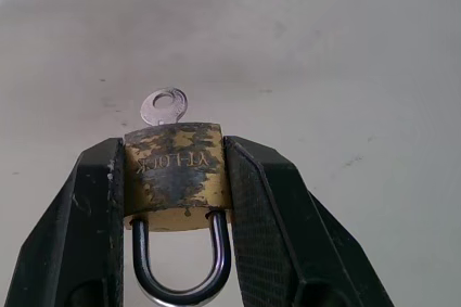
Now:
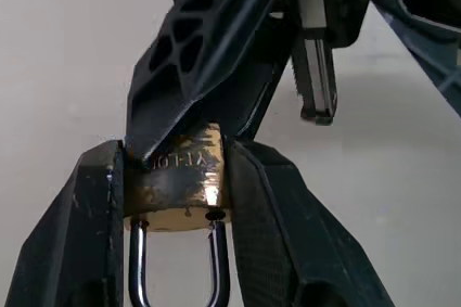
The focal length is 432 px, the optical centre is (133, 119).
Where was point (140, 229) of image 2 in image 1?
on the gripper
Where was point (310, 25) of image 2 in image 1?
out of view
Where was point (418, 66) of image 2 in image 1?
out of view
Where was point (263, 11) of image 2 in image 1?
moved
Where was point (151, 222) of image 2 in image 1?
on the gripper
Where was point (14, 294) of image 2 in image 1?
on the gripper
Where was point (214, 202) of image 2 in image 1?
moved
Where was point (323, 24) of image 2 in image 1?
out of view
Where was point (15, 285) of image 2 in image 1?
on the gripper
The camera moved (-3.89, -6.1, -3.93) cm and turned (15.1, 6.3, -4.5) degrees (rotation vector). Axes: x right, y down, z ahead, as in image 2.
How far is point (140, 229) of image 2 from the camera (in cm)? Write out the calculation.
In image 1: it moves with the camera, so can't triangulate
Estimated depth ≈ 9.1 cm
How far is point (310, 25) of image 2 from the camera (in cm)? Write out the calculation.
In image 1: out of view, so can't triangulate
Estimated depth ≈ 12.7 cm
